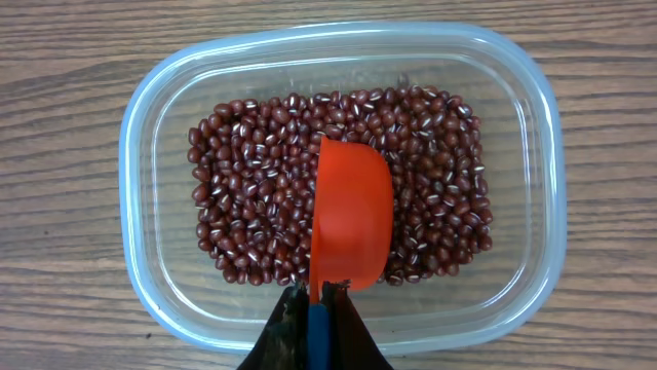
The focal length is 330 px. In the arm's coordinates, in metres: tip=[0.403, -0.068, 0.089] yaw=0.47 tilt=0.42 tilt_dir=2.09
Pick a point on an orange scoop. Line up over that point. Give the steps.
Orange scoop: at (352, 224)
Spot straight below the gripper: (326, 284)
Offset right in the picture ~ 0.008 m
Offset up in the picture ~ 0.021 m
Picture right, in the arm's axes = (cos(yaw), sin(yaw)) = (cos(0.47), sin(0.47)) = (0.892, 0.453)
Picture up, in the arm's axes = (-sin(yaw), cos(yaw)) = (-0.453, 0.892)
Move = offset right * picture right + offset up * picture up = 0.008 * (0.892, 0.453) + 0.021 * (-0.453, 0.892) = (-0.002, 0.022) m
Goal = tip + move = (0.403, -0.068) + (-0.002, 0.022) = (0.401, -0.046) m
Distance to move = sqrt((-0.002)**2 + 0.022**2) = 0.022 m
Lined up before moving (within 0.02 m)? 0.022 >= 0.02, so no
